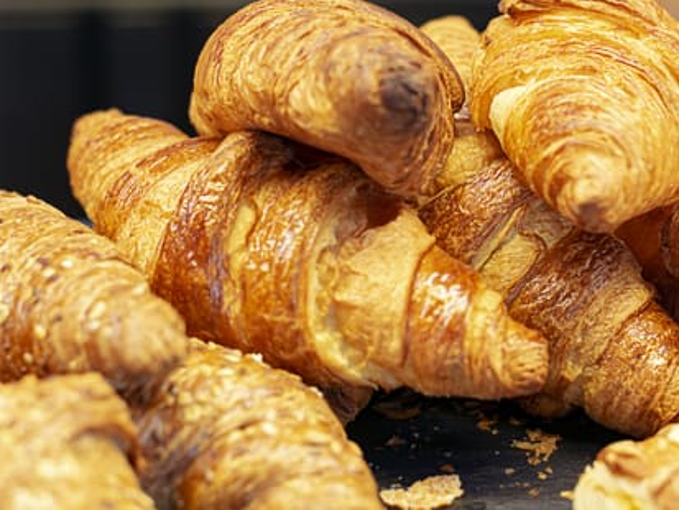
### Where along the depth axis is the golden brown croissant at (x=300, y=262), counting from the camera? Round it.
53 centimeters.

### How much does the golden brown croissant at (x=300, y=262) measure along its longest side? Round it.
14 centimeters.

